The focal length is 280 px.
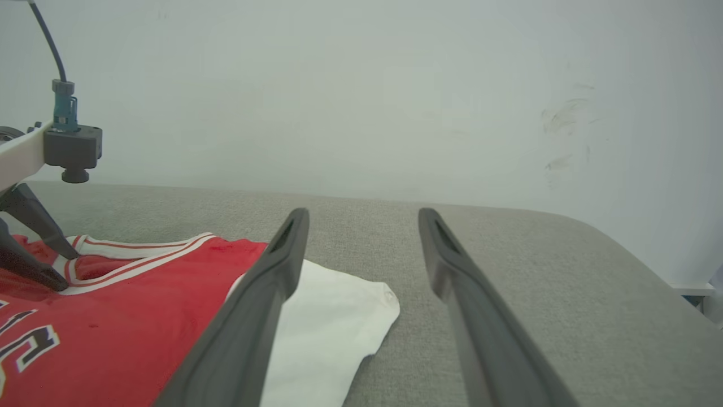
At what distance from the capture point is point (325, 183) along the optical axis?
59.1 cm

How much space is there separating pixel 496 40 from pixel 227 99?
495 millimetres

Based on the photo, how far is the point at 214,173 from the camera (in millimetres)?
599

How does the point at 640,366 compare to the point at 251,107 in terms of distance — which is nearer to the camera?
the point at 640,366

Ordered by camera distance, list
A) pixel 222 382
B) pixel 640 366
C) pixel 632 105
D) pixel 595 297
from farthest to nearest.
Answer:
pixel 632 105 > pixel 595 297 > pixel 640 366 > pixel 222 382

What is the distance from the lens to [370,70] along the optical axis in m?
0.486

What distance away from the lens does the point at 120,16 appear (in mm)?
470

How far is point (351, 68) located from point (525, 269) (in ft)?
1.356

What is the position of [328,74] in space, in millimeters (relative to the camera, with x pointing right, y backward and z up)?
(-57, -494, 227)

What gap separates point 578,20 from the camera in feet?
1.400

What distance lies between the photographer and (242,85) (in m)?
0.511

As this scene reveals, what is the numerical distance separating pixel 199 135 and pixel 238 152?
85 mm

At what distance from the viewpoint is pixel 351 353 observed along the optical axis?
0.189 m

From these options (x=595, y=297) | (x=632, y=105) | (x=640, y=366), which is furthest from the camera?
(x=632, y=105)

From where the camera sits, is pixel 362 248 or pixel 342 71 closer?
pixel 362 248

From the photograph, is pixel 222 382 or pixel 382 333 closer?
pixel 222 382

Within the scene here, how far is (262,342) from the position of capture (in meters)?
0.065

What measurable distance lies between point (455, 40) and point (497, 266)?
0.380 m

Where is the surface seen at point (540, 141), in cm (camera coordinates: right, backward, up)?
(34.5, -51.9, 11.4)

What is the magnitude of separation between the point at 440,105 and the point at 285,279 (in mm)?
498

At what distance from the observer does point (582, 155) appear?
1.721 ft

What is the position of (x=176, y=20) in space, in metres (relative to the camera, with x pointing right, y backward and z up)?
(-0.325, -0.469, 0.318)

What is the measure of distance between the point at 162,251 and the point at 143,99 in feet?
1.468
